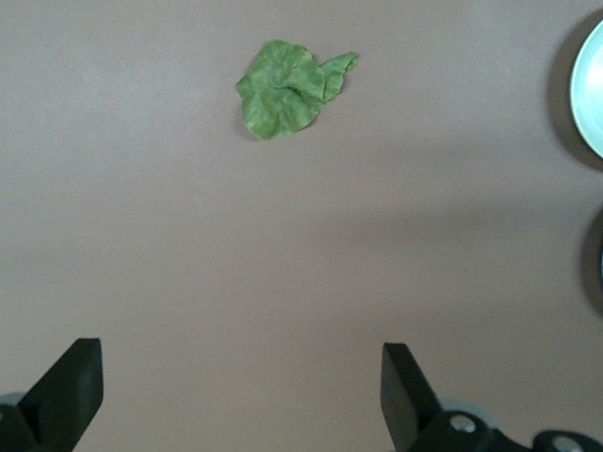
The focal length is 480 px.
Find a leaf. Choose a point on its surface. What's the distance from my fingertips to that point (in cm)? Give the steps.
Where the fingertips would meet: pixel (242, 365), depth ≈ 16.4 cm
Leaf: pixel (284, 89), depth ≈ 54.3 cm
Ahead = object depth - fingertip depth = 54.3 - 16.4 = 37.9 cm
Right of the fingertips ≈ 2.3 cm
Down from the fingertips ≈ -17.3 cm
Total distance = √(ahead² + right² + down²) = √(37.9² + 2.3² + (-17.3)²) = 41.7 cm
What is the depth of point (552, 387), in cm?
59.3
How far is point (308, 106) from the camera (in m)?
0.547
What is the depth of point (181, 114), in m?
0.558
